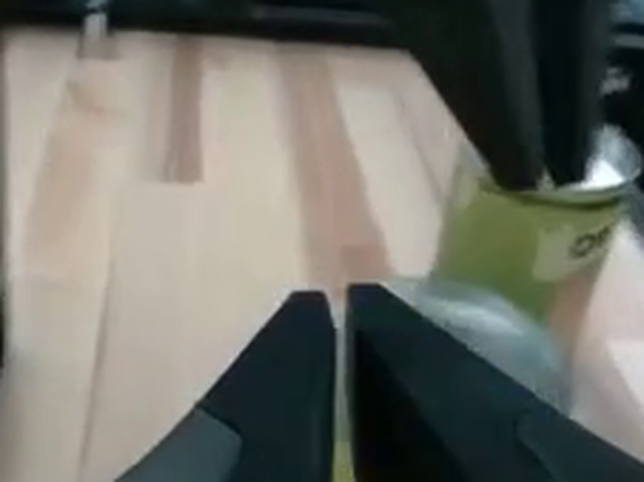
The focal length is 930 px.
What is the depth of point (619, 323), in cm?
42.2
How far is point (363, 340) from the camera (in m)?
0.09
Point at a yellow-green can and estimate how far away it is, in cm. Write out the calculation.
Position in the image: (528, 238)
Endpoints: (456, 175), (610, 237)
Size in pixels = √((610 - 456)² + (237 - 175)²) = 166 px
Physical size ≈ 6.1 cm
Distance from the camera = focal length × physical size / size in pixels = 930 × 6.1 / 166 = 34.2 cm
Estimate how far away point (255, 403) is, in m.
0.07
